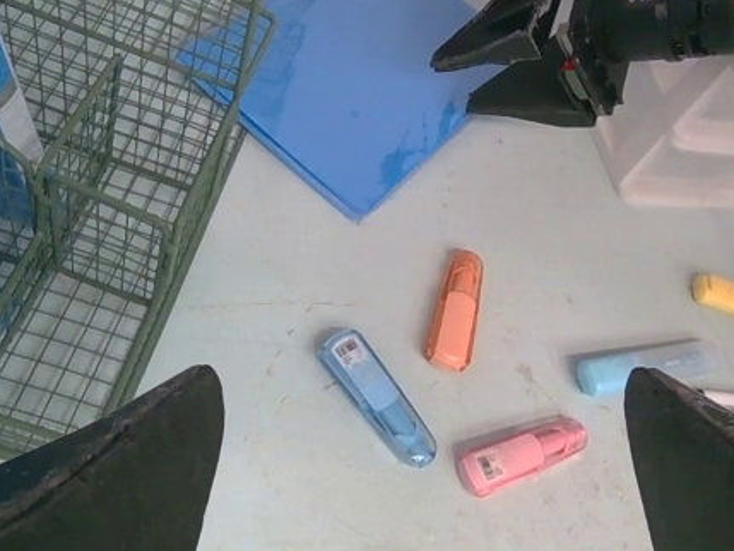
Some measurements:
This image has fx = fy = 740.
Centering the tool tip on the orange highlighter seen at (455, 320) calls for a sideways translation of 0.02 m to the right.
Depth-wise, along the approach, the blue folder seen at (349, 106) lies in front of the fingers by 0.34 m.
In the gripper's forward direction, the gap from the tips to the orange highlighter seen at (455, 320) measures 0.19 m.
